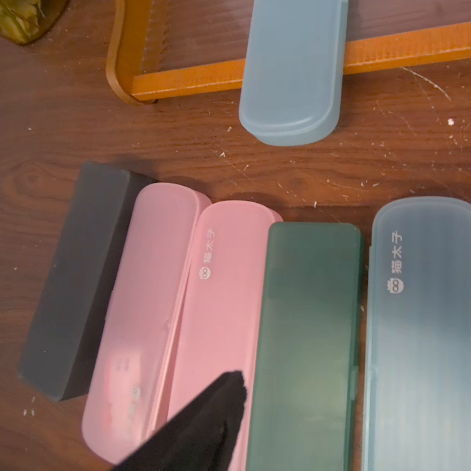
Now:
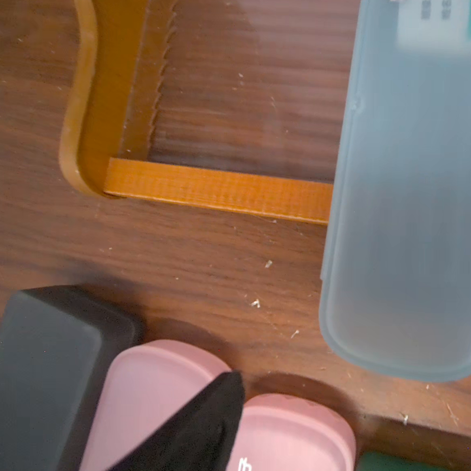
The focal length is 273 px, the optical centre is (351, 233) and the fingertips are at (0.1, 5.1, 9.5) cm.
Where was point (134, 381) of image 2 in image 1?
[151, 200]
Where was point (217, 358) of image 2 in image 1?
[199, 189]
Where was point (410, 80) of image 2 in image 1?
out of view
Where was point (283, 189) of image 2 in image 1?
[227, 66]
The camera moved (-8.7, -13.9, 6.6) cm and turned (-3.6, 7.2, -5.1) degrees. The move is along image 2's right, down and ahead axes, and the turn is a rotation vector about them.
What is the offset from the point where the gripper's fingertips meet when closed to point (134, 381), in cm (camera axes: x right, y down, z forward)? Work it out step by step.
In image 1: (151, 200)
Lens distortion: small
Corrected for the turn = (151, 200) rotated by (3.6, -7.2, 5.1) degrees = (95, 156)
Parallax in y = 156 - 381 = -225 px
Pixels from centre = 156 - 233 = -77 px
Depth = (focal length * move down - pixels from centre * move ahead) / parallax = (273 * (-13.9) - (-77) * 6.6) / (-225) = (-3794.7 - (-508.2)) / (-225) = -3286.5 / (-225) = 14.6 cm
Right of the camera ≈ -11.7 cm
Down from the camera ≈ 7.4 cm
From the fingertips = (right, down, depth) - fingertips = (-11.7, 7.4, 14.6) - (0.1, 5.1, 9.5) = (-11.8, 2.3, 5.1) cm
Is that point where the fingertips would close? no
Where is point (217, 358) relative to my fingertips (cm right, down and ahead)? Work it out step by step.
In image 1: (199, 189)
Lens distortion: small
Corrected for the turn = (199, 189) rotated by (3.6, -7.2, 5.1) degrees = (154, 150)
Parallax in y = 150 - 358 = -208 px
Pixels from centre = 150 - 233 = -83 px
Depth = (focal length * move down - pixels from centre * move ahead) / parallax = (273 * (-13.9) - (-83) * 6.6) / (-208) = (-3794.7 - (-547.8)) / (-208) = -3246.9 / (-208) = 15.6 cm
Right of the camera ≈ -7.7 cm
Down from the camera ≈ 6.7 cm
From the fingertips = (right, down, depth) - fingertips = (-7.7, 6.7, 15.6) - (0.1, 5.1, 9.5) = (-7.8, 1.6, 6.1) cm
Is that point where the fingertips would close? no
